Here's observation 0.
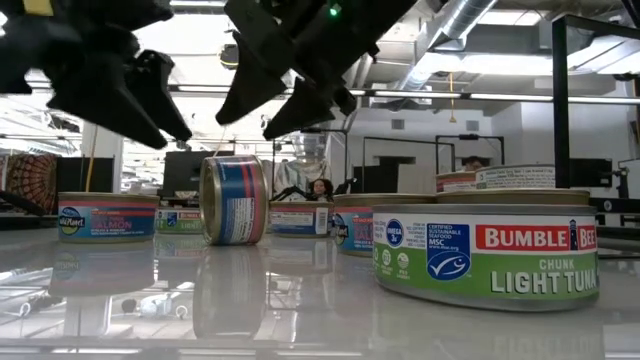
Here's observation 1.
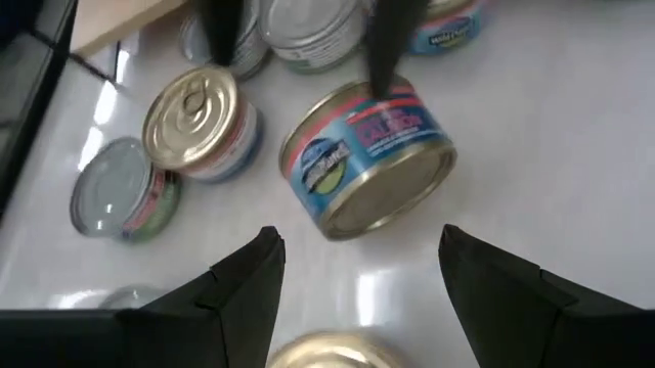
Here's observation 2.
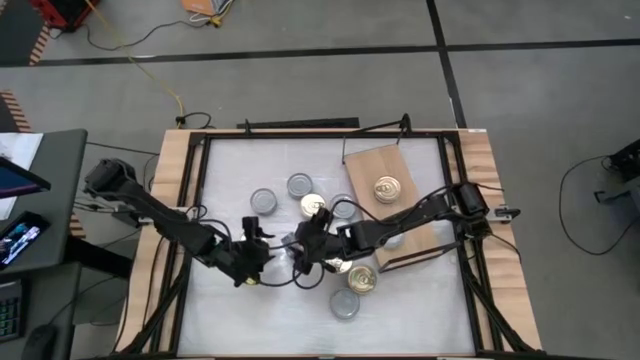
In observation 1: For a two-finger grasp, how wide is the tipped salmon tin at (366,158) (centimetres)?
7.3 cm.

